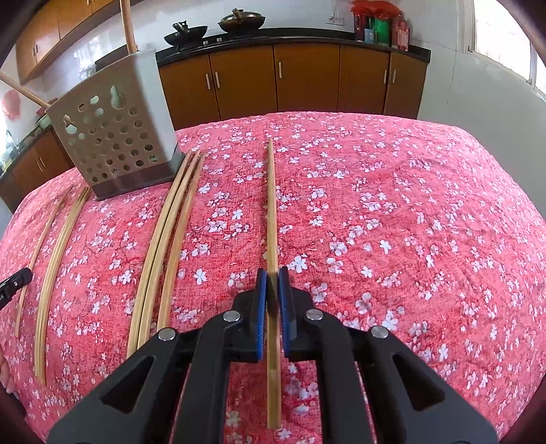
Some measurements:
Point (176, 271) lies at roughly 13.2cm from the camera.
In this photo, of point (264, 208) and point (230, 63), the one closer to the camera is point (264, 208).
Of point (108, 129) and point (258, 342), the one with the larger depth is point (108, 129).
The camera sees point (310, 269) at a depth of 12.9cm.
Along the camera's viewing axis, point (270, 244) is 14.0cm out.
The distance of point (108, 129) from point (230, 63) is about 115.7cm.
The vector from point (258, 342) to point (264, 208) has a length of 11.6cm.
